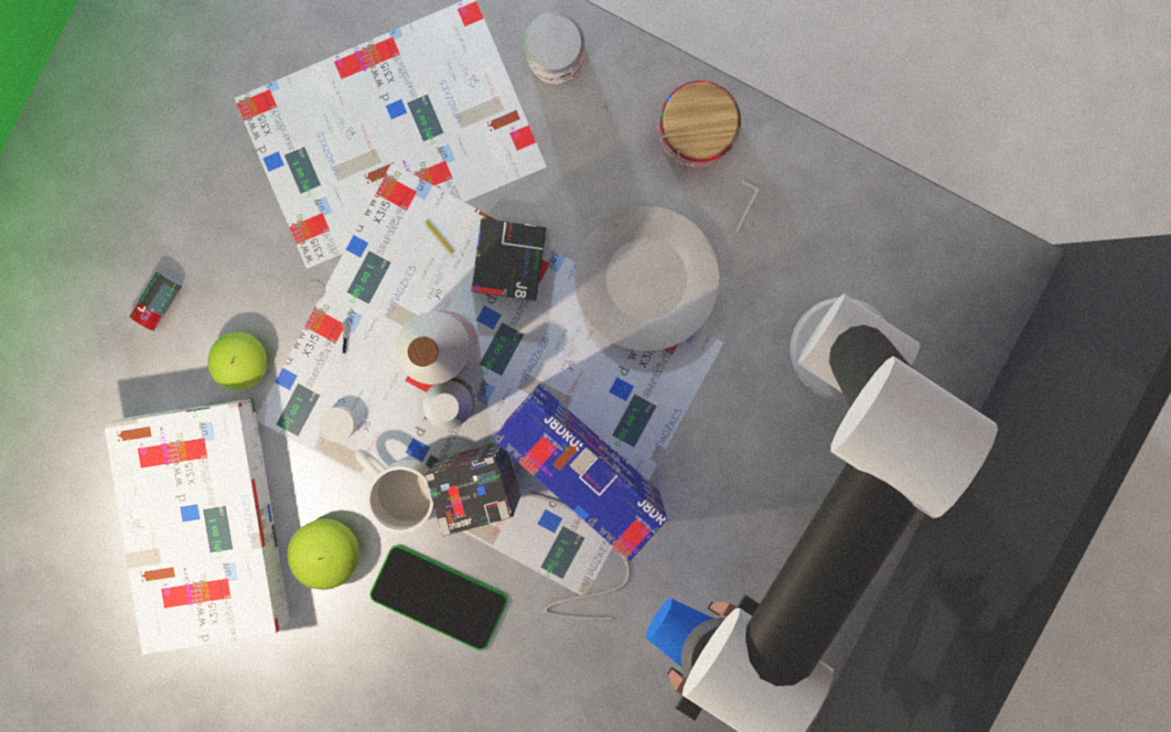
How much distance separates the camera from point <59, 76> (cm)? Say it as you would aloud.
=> Two hundred twenty-nine centimetres.
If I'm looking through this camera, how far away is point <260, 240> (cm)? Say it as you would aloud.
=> Two hundred twenty-nine centimetres.
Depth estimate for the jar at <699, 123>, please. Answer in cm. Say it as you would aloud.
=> Two hundred sixteen centimetres.
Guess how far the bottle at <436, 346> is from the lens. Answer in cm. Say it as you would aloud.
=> Two hundred centimetres.
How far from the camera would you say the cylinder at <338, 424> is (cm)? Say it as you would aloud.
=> Two hundred twenty-seven centimetres.
